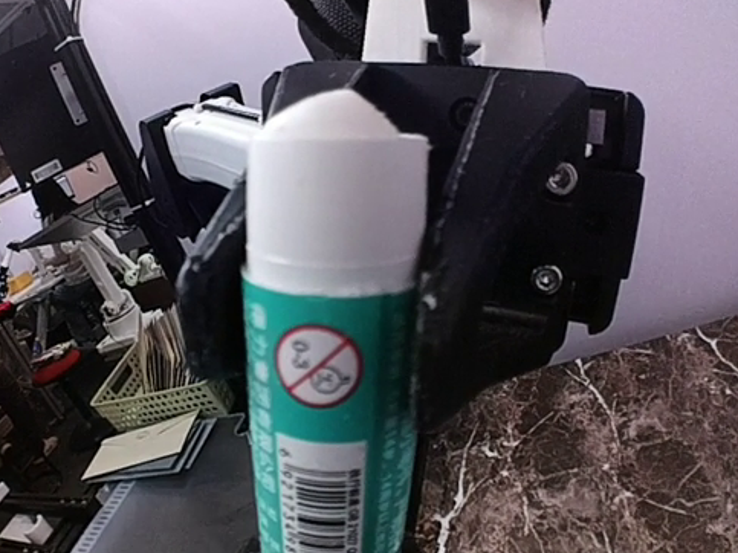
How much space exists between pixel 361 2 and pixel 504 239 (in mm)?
149

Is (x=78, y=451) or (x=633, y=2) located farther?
(x=78, y=451)

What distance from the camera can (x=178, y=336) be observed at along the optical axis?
0.875 meters

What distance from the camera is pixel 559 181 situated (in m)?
0.104

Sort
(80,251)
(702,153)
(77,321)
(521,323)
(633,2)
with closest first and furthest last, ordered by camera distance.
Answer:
(521,323) < (633,2) < (702,153) < (80,251) < (77,321)

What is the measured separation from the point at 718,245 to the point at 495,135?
2.099 feet

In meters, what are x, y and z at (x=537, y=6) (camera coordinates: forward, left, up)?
(0.123, -0.046, 0.071)

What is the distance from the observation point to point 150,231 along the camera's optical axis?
0.678 meters

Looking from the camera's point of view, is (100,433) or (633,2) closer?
(633,2)

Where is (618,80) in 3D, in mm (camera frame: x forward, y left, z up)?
(512, -279, 217)

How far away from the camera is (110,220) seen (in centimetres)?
88.9

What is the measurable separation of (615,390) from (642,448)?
0.324 ft

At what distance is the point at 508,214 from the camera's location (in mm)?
69

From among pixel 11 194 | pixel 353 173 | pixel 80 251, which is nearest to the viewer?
pixel 353 173

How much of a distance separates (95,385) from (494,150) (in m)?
3.204

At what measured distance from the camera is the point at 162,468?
0.686 m

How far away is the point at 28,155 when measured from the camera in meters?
0.682

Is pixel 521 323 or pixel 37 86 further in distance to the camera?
pixel 37 86

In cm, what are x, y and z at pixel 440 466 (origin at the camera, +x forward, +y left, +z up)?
(54.5, -8.1, -20.7)

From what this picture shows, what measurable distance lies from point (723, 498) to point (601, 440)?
14.9 cm

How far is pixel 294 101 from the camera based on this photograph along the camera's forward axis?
9.8 cm

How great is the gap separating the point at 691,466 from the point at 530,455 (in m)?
0.168

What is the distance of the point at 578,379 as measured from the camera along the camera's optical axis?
1.909ft
